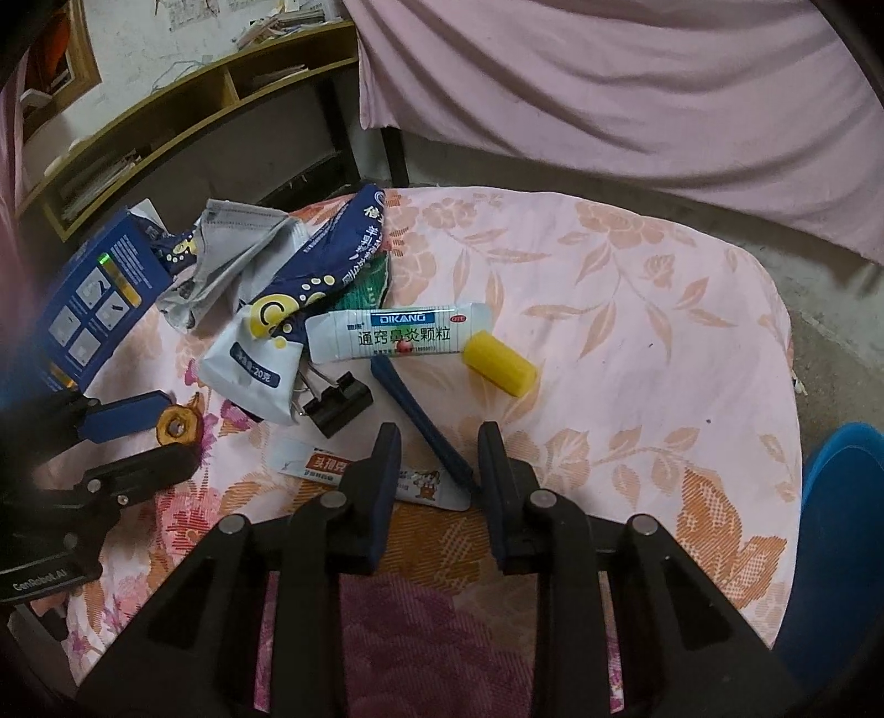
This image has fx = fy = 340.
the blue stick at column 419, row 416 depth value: 12 cm.
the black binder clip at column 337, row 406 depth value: 12 cm.
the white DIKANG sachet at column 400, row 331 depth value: 14 cm.
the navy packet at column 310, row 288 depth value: 13 cm.
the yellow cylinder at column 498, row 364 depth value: 13 cm.
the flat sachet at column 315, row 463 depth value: 11 cm.
